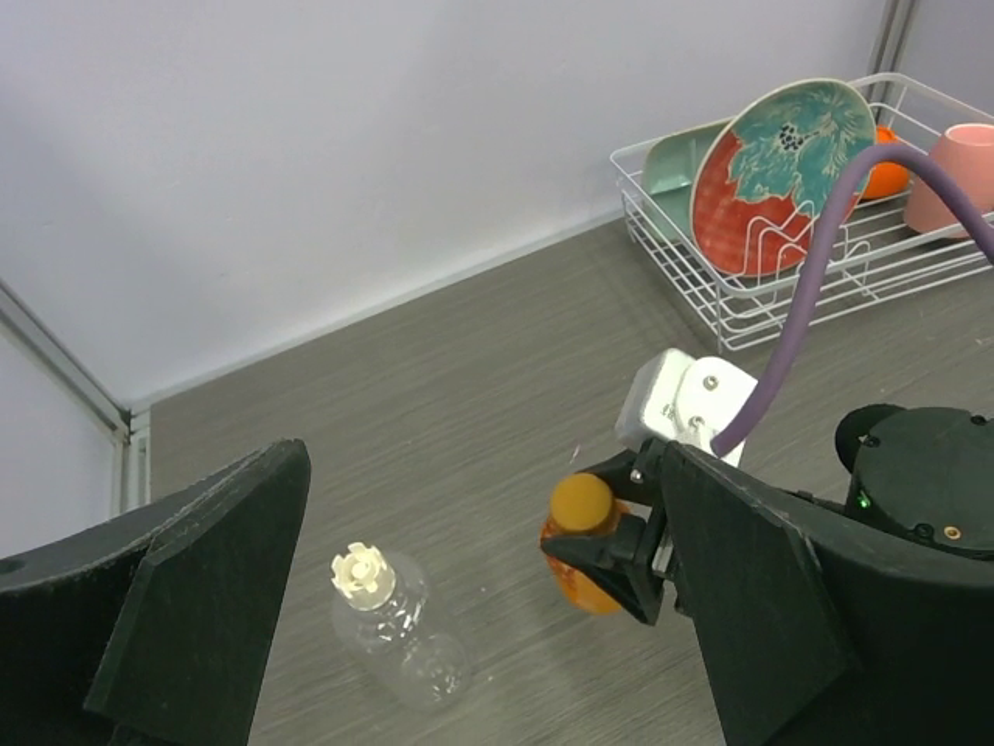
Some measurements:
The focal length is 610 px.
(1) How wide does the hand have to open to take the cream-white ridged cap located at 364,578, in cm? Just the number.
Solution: 3.1
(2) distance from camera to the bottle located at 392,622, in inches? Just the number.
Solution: 14.6
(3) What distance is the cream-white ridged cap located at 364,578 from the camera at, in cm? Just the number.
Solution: 35.1
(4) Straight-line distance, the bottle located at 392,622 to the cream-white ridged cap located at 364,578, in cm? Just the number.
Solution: 4.1
